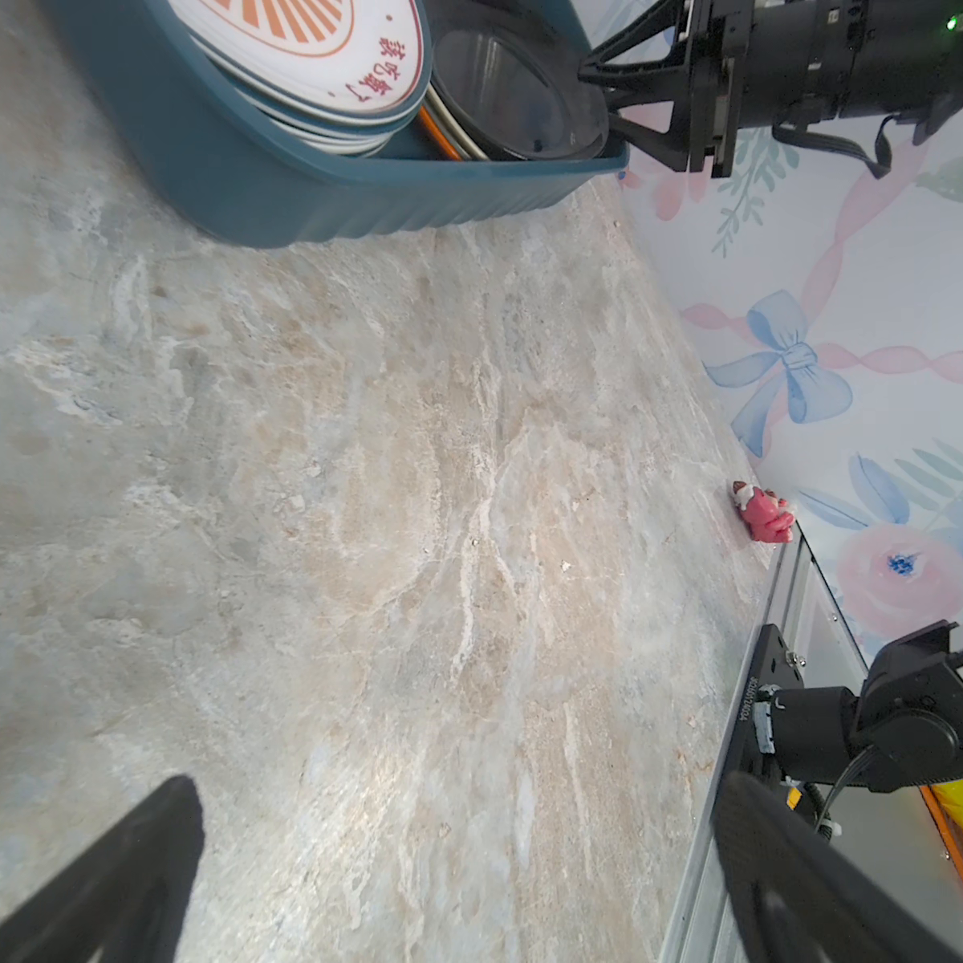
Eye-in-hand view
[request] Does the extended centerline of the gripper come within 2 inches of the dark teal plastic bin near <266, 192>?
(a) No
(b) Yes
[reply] a
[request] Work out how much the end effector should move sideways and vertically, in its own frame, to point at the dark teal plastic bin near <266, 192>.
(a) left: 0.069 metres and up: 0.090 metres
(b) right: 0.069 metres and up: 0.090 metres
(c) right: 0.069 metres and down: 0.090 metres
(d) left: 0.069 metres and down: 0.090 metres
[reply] a
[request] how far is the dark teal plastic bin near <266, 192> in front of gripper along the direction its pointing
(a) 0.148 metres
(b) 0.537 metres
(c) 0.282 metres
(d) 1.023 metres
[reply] a
